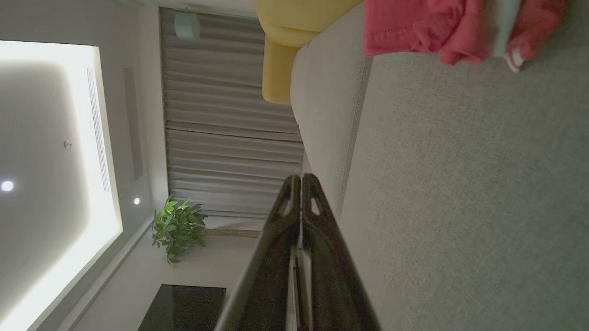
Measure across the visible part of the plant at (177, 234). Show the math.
Physical size: about 73.5 cm
Edge pixels: (175, 263), (180, 204)
Apparent size = sqrt((180 - 175)^2 + (263 - 204)^2) = 59 px
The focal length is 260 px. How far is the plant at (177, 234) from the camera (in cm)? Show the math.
Depth = focal length * physical size / apparent size = 260 * 73.5 / 59 = 323.9 cm
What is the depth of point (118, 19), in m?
2.837
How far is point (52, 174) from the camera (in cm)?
227.4
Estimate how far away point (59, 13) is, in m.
2.080
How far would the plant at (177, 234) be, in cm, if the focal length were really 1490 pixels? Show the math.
Depth = focal length * physical size / apparent size = 1490 * 73.5 / 59 = 1856.2 cm
